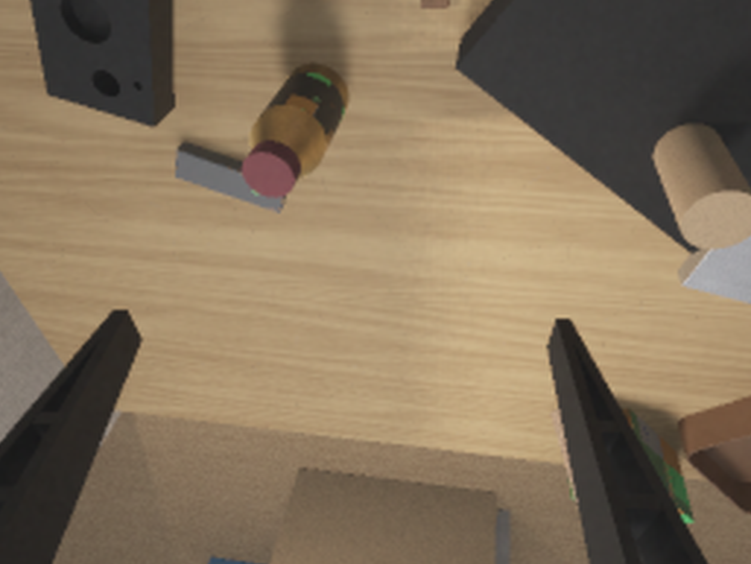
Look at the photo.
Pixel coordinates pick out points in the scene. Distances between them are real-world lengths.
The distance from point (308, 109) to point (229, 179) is 13.2 centimetres.
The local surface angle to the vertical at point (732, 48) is 90 degrees.
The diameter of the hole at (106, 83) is 1.9 centimetres.
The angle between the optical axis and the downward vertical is 46 degrees.
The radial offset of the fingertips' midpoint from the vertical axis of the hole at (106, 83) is 23.9 centimetres.
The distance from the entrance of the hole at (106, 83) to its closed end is 1.9 centimetres.
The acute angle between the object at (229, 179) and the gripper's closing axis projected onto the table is 17 degrees.
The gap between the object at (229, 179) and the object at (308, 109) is 5.7 centimetres.
